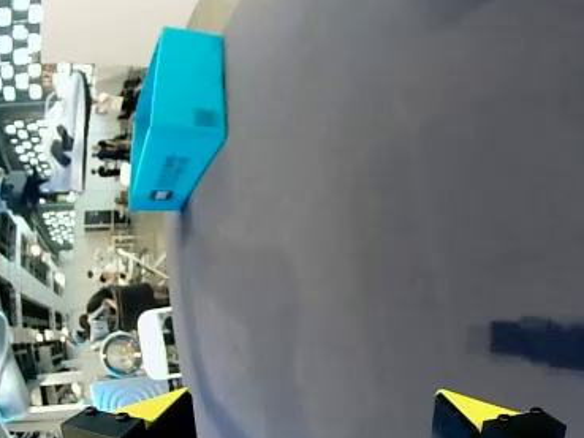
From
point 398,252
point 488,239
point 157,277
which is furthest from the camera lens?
point 157,277

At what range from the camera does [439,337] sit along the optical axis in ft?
0.701

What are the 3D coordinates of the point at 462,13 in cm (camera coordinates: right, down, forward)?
(12.8, -17.0, 20.2)

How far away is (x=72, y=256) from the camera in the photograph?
21.355ft

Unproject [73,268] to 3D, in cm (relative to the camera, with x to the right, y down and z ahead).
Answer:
(-505.4, 90.1, 643.5)

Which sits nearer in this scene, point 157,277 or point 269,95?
point 269,95

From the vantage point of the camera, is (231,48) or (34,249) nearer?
(231,48)

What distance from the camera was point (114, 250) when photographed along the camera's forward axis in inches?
252.84

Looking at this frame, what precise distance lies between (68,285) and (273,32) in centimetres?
793.2

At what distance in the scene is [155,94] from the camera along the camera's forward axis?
54.0 centimetres

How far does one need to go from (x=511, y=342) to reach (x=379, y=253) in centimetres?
13.3

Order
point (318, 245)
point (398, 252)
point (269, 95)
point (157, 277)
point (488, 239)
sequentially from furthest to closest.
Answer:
point (157, 277)
point (269, 95)
point (318, 245)
point (398, 252)
point (488, 239)

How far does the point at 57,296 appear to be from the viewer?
20.130ft

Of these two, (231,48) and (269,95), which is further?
(231,48)

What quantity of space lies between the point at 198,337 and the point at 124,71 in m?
6.540

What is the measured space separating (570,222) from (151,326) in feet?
6.868

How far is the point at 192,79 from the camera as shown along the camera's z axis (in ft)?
1.940

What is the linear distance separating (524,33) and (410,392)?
0.942 feet

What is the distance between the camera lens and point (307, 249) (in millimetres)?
360

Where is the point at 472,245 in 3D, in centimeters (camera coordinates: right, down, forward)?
(12.0, 1.4, 19.9)

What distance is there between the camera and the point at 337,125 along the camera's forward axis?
1.075ft

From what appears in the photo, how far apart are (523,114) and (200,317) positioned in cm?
70.2

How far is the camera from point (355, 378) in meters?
0.285
